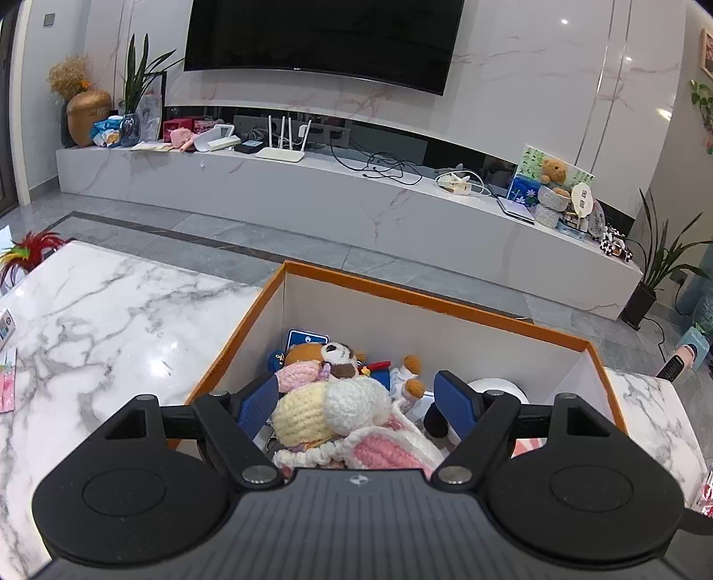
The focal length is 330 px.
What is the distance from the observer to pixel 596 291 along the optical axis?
1.29 meters

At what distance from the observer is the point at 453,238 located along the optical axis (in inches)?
50.44

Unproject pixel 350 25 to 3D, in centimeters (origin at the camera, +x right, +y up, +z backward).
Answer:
(-4.7, 106.6, -97.5)

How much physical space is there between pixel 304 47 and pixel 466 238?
40.96 inches

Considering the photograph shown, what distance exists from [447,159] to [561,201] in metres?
0.54

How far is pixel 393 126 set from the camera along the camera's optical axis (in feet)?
4.18

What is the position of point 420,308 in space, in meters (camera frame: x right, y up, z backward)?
(0.050, -0.008, -0.287)

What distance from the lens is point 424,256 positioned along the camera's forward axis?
52.96 inches

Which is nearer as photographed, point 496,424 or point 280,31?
point 496,424

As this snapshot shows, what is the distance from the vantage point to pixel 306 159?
127.4 cm

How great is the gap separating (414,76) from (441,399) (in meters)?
1.33

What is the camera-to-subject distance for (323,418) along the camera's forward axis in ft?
0.65

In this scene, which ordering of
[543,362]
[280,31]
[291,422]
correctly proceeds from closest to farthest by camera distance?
[291,422] → [543,362] → [280,31]

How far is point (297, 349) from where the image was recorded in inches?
10.89

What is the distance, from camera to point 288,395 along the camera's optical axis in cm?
20.9

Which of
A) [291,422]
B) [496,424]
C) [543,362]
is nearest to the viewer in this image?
[496,424]

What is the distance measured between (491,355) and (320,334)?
162 mm

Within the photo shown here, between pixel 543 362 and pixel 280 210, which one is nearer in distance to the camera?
pixel 543 362

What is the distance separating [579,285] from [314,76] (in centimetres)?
149.4

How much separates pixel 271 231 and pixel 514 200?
1.08m

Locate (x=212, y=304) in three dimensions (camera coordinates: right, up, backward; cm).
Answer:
(-18.1, -0.7, -37.3)

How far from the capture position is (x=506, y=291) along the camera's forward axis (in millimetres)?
1366

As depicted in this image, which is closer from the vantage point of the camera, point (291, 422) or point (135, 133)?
point (291, 422)
